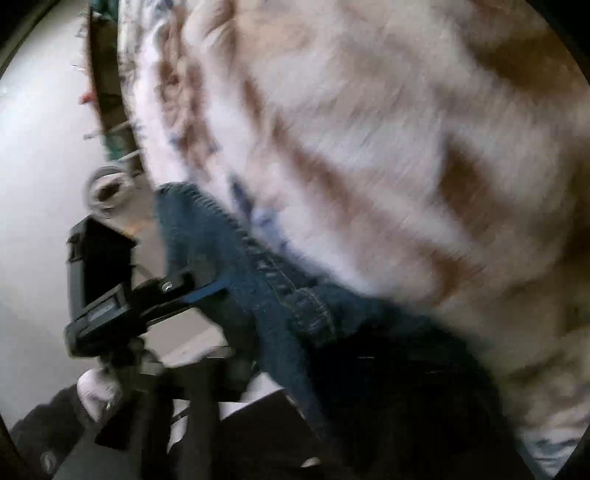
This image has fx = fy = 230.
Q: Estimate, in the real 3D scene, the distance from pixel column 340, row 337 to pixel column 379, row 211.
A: 0.05 m
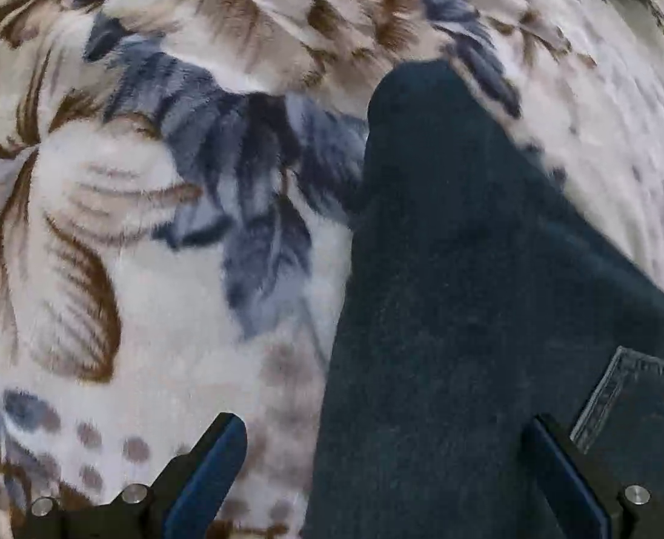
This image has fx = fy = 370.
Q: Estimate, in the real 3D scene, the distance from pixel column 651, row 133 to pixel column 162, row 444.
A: 0.41 m
